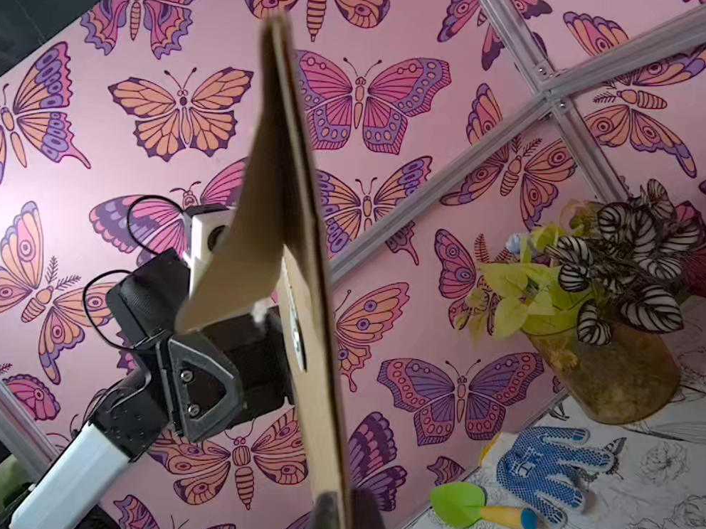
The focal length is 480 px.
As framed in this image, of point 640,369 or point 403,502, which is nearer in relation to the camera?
point 640,369

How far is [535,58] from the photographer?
0.789 metres

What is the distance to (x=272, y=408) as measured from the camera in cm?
35.6

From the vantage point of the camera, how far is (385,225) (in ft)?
2.615

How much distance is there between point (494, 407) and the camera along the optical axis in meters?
0.886

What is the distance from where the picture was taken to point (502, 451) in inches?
31.05

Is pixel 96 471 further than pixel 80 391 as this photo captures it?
No

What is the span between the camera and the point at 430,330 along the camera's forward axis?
0.855 meters

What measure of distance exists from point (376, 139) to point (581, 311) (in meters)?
0.410

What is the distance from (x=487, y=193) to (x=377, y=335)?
300 millimetres

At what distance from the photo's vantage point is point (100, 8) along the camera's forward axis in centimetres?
74.1

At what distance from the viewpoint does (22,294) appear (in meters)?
0.774

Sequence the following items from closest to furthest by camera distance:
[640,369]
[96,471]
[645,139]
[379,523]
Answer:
[379,523] < [96,471] < [640,369] < [645,139]

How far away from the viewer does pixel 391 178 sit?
0.816 m

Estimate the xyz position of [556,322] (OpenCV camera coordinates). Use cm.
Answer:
(24.7, 6.5, 59.3)

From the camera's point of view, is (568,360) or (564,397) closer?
(568,360)

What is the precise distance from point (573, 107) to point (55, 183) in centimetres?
86.0

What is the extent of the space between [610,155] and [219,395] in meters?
0.752

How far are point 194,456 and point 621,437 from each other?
2.195 feet

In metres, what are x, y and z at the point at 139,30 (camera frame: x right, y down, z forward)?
(-0.342, -0.350, 0.751)

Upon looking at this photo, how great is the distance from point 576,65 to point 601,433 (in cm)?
50.2

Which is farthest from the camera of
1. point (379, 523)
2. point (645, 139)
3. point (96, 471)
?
point (645, 139)

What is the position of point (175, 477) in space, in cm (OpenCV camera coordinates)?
(-30.9, 34.3, 83.8)
